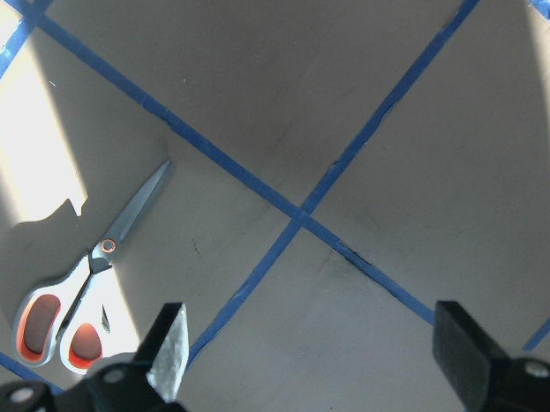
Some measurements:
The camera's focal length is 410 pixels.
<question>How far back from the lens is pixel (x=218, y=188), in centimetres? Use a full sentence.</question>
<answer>Pixel (x=218, y=188) is at a depth of 32.0cm.</answer>
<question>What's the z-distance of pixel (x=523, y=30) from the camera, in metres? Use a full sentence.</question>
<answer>Looking through the camera, pixel (x=523, y=30) is about 0.312m away.</answer>
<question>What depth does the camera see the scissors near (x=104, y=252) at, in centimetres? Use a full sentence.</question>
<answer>Seen from the camera, the scissors near (x=104, y=252) lies at a depth of 31.6cm.</answer>
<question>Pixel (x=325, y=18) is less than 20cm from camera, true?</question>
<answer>No</answer>
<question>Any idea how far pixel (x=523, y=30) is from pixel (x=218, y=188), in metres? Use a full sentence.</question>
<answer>Between pixel (x=523, y=30) and pixel (x=218, y=188), the distance is 0.263m.</answer>
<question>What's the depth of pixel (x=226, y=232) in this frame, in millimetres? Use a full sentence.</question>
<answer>The range from the camera to pixel (x=226, y=232) is 326mm.</answer>
